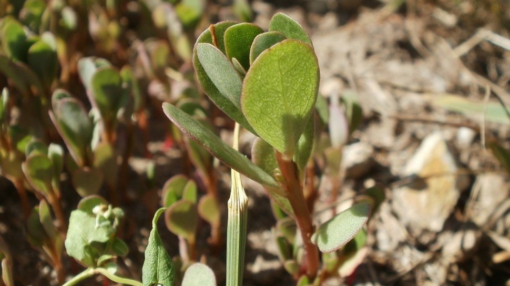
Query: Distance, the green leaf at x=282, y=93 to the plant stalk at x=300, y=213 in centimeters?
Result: 2.5 centimetres.
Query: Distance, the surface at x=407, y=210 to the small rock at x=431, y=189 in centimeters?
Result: 0.7 centimetres.
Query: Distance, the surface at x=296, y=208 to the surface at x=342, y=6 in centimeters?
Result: 12.1 centimetres.
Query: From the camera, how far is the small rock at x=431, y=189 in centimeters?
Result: 17.5 centimetres.
